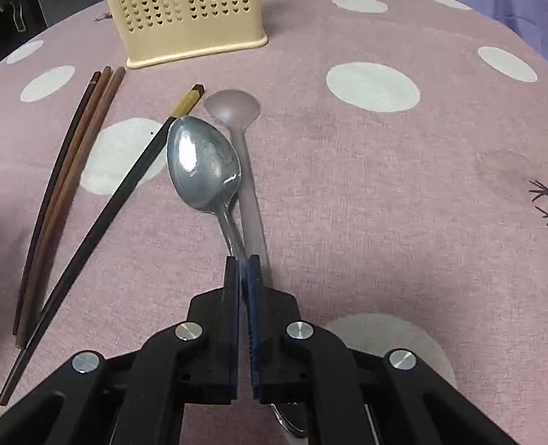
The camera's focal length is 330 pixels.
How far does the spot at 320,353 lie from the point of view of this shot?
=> 7.6 cm
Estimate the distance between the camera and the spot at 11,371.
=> 10.8 cm
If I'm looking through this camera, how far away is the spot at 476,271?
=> 13.5 cm
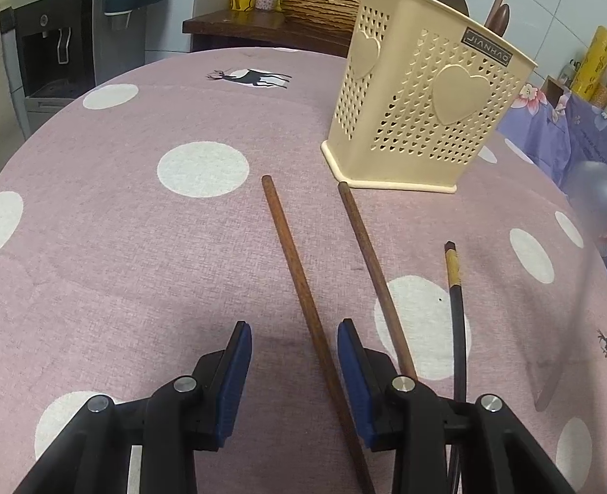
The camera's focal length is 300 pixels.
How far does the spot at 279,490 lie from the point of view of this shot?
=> 9.8 cm
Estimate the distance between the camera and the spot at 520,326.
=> 18.3 cm
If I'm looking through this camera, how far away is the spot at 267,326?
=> 14.7 cm
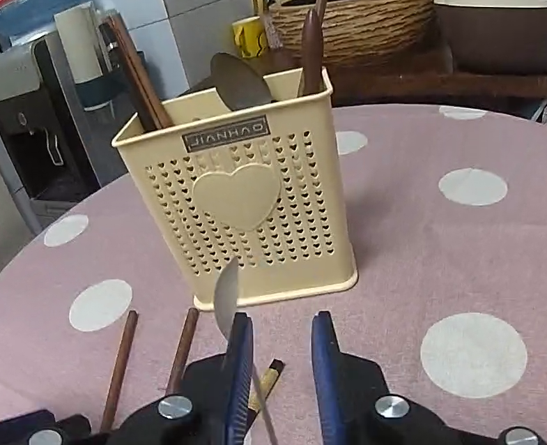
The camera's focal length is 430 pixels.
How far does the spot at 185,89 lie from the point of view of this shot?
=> 101.8 cm
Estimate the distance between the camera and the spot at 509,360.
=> 23.1 cm
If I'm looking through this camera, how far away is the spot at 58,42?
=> 80.4 cm
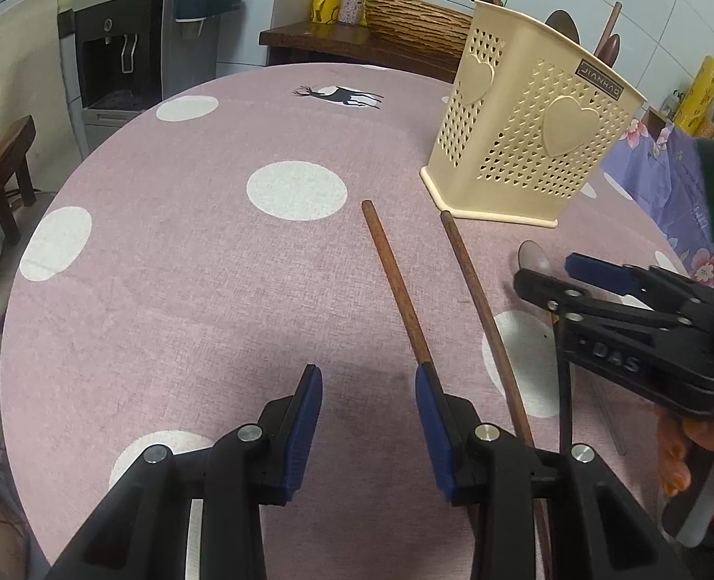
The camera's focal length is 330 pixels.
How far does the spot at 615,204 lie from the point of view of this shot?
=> 35.5 cm
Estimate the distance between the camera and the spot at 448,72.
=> 58.5 cm
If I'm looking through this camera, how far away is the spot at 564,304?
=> 13.7 cm
